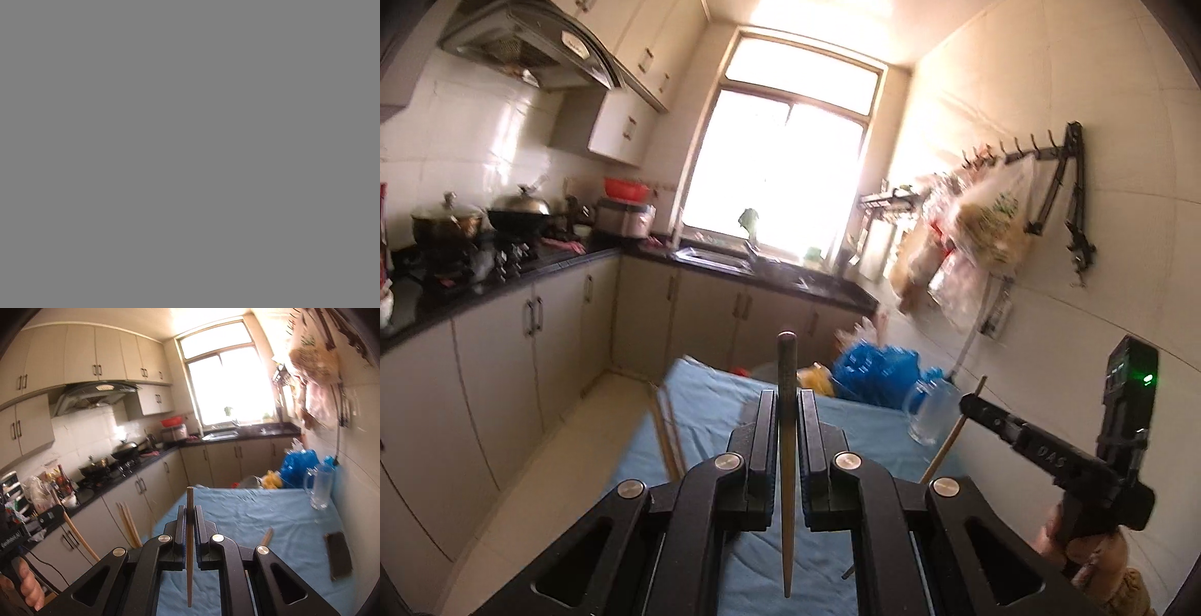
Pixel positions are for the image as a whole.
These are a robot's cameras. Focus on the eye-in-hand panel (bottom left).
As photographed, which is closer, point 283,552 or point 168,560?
point 168,560

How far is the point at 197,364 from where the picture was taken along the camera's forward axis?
1.833 meters

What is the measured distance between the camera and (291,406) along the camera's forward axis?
1157 millimetres

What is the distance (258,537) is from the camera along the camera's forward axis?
375mm

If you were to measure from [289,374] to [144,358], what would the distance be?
5.696 ft

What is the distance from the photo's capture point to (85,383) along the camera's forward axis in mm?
876

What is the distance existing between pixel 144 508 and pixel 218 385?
1.919 metres

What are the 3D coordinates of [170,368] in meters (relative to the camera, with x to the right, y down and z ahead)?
(-0.273, -1.668, 1.922)

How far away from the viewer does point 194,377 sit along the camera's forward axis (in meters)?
1.954

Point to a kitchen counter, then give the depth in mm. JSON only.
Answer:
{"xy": [133, 474], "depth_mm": 1199}

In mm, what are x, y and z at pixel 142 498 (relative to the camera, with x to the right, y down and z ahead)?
(-411, 249, 1277)

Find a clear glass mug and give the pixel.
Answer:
(319, 490)

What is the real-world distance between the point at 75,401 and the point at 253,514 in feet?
5.094

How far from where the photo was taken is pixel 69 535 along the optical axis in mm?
646

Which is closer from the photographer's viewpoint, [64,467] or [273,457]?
[64,467]

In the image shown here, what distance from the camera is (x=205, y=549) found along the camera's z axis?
0.073m

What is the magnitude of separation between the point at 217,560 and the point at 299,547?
40.2 cm

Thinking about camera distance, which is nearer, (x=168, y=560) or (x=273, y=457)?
(x=168, y=560)

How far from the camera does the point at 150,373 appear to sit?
1.573 m
